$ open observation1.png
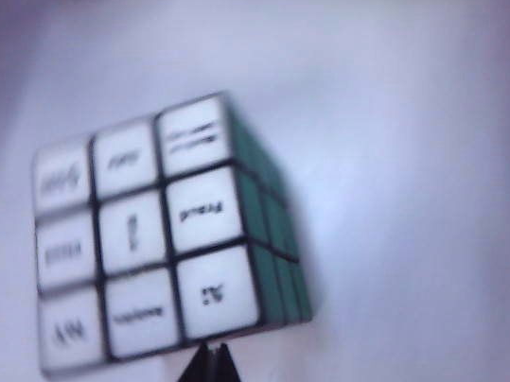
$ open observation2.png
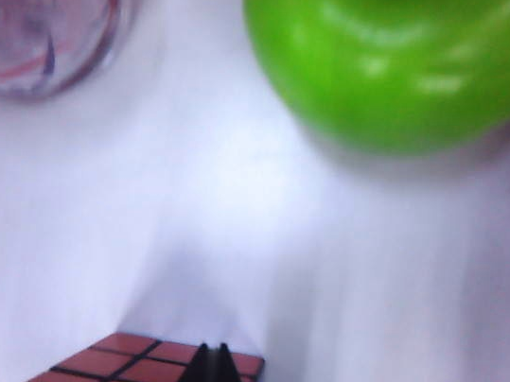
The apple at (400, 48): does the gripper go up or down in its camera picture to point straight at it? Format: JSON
{"result": "up"}
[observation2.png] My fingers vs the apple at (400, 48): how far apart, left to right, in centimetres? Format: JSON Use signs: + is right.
{"right_cm": 3.8}
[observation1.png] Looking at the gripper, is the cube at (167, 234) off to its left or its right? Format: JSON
{"result": "left"}
